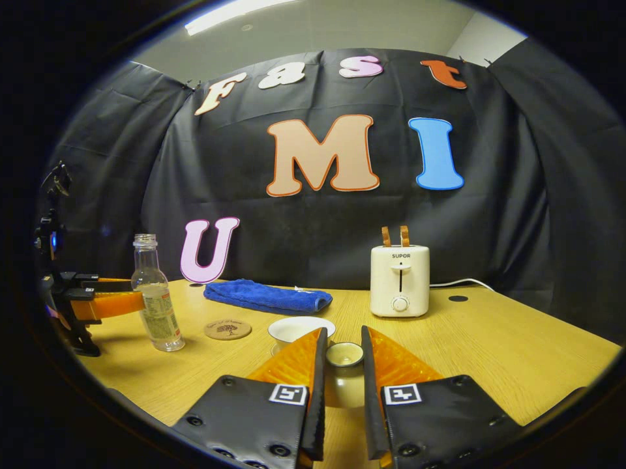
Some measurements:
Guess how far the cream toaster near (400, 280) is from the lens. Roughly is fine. 38 centimeters.
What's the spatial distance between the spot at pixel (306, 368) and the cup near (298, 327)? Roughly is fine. 20 centimeters.
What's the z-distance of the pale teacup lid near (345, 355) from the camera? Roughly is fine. 11 centimeters.
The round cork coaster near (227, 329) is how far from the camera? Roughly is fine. 34 centimeters.
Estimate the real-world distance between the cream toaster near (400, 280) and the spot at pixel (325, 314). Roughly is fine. 20 centimeters.
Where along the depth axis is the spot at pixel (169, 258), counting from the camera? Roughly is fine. 95 centimeters.
